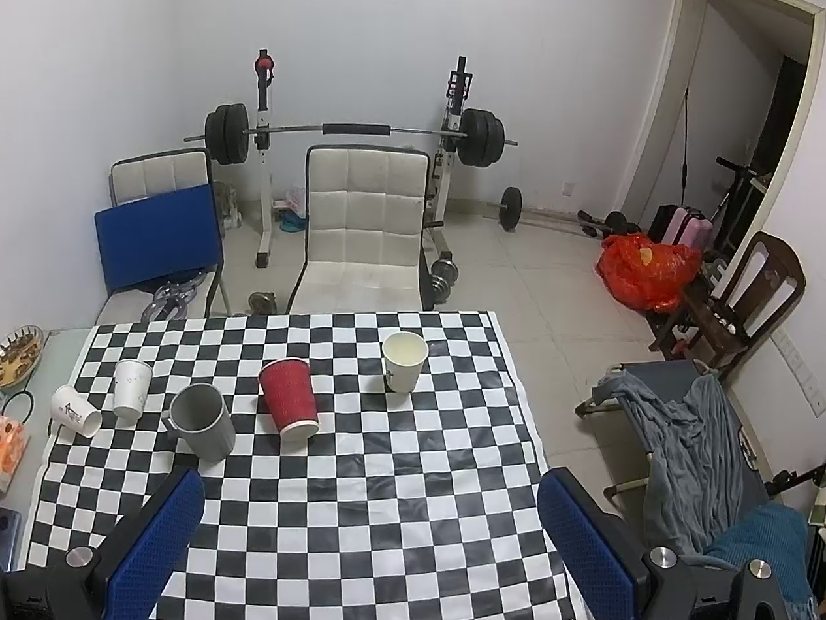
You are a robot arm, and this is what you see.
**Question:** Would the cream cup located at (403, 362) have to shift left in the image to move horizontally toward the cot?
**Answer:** No

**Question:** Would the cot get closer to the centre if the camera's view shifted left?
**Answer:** No

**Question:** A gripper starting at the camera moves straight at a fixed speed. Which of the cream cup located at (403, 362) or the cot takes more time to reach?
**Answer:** The cot

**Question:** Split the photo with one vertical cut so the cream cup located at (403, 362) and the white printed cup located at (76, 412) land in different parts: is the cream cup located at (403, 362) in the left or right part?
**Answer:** Right

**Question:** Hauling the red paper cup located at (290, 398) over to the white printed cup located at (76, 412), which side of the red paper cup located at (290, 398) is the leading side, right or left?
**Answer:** Left

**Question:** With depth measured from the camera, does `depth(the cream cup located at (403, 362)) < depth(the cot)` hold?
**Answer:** Yes

